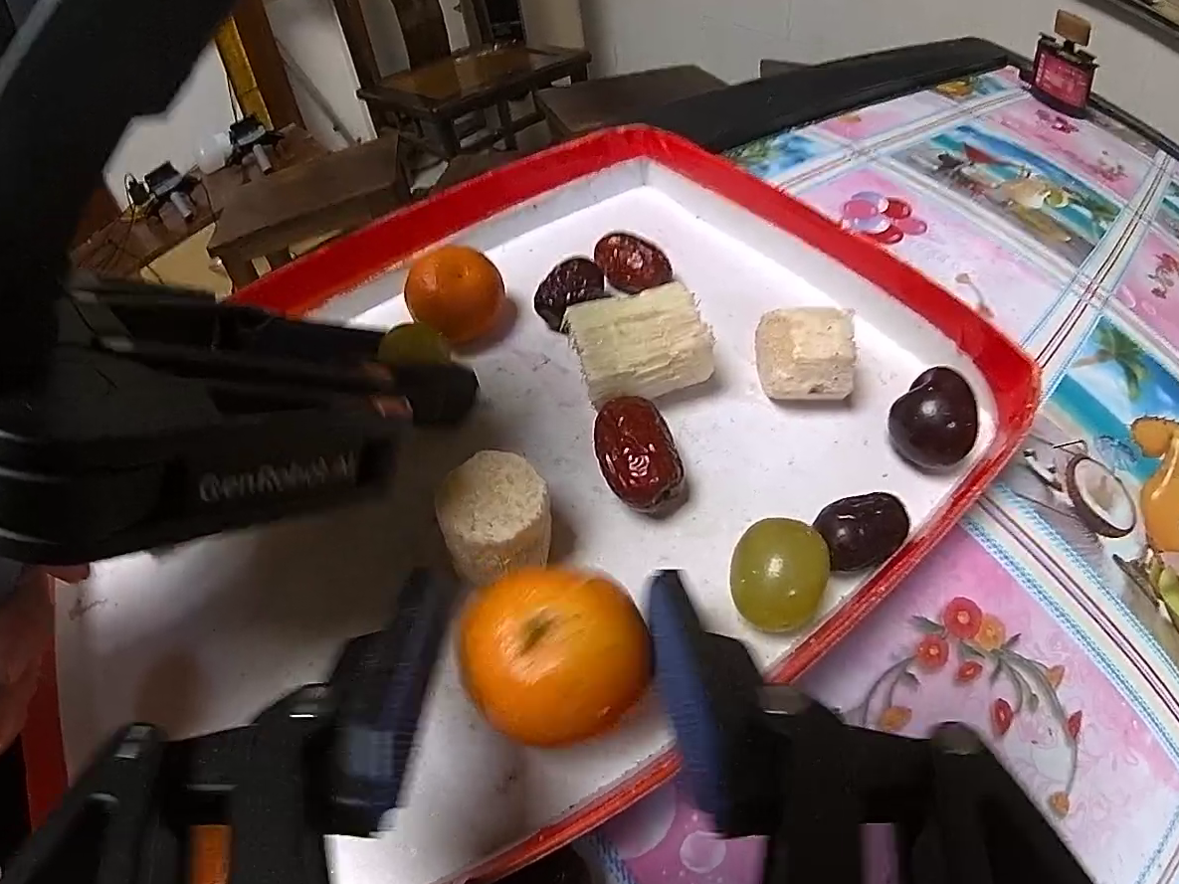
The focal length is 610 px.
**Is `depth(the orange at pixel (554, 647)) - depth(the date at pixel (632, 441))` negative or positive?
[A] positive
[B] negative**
B

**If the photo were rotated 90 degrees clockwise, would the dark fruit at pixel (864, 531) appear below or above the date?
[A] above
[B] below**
B

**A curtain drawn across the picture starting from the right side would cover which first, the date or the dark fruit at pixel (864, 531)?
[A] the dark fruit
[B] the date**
A

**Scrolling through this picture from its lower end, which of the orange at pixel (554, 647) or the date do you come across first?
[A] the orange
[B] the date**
A

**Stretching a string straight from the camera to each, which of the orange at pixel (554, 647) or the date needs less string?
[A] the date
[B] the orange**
B

